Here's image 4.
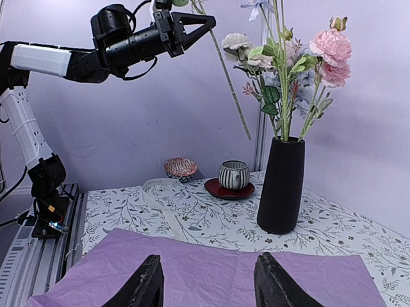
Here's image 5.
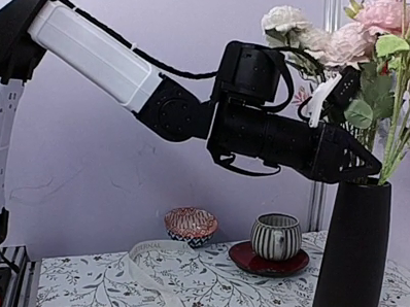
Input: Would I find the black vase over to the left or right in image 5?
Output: right
